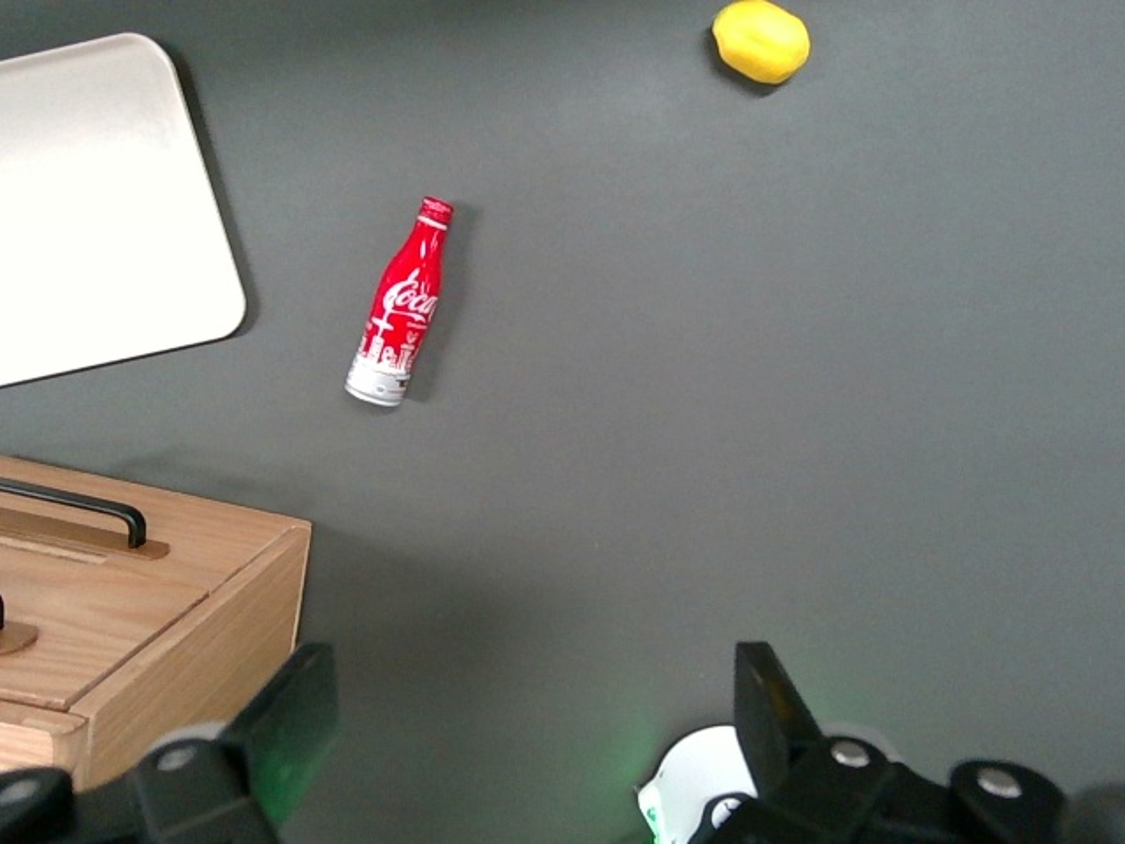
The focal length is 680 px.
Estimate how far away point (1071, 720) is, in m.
0.718
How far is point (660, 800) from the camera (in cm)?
71.3
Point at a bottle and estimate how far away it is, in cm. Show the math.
Position in the image: (408, 291)
Endpoints: (369, 402), (440, 201)
Size in the image = √((440 - 369)² + (402 - 201)²) = 213 px
True size ≈ 18.8 cm
Distance = focal length · true size / size in the image = 680 · 18.8 / 213 = 60.0 cm
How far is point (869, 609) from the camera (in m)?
0.695
